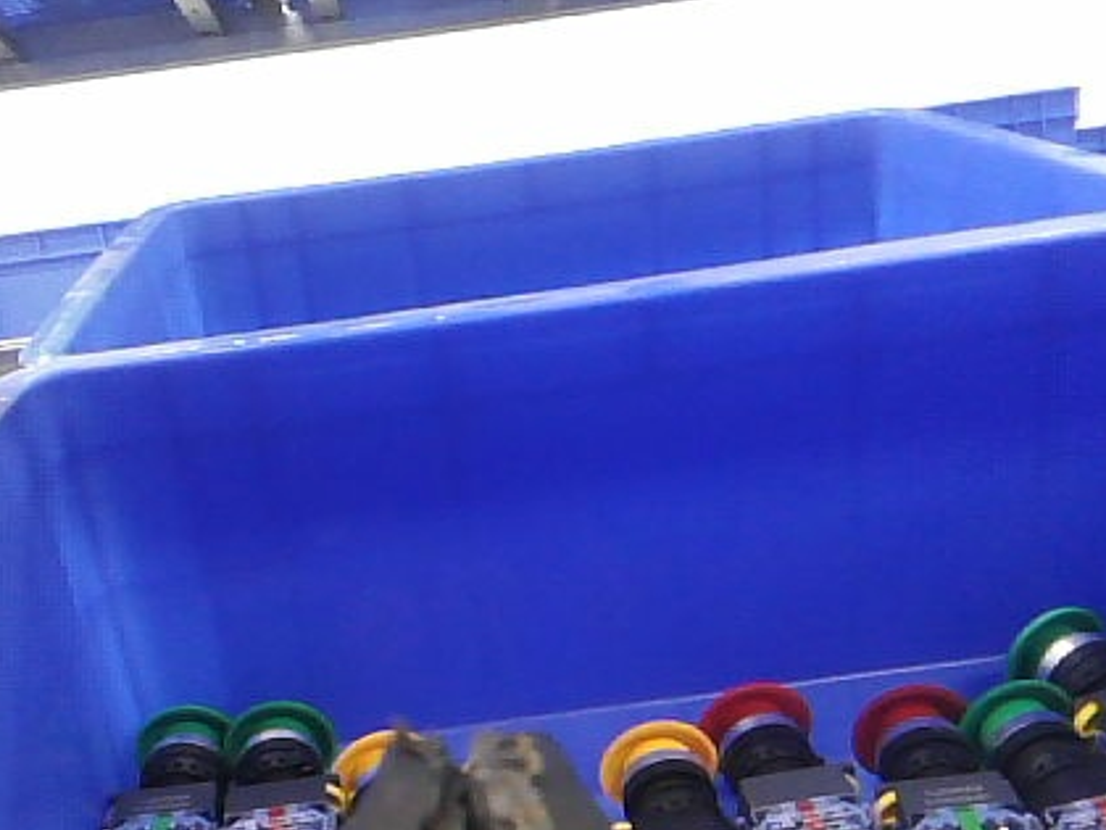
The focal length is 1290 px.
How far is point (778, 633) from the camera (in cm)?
47.5
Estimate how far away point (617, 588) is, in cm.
46.3
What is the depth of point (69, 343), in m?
0.473
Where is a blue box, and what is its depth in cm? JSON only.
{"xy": [269, 262], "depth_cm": 72.9}
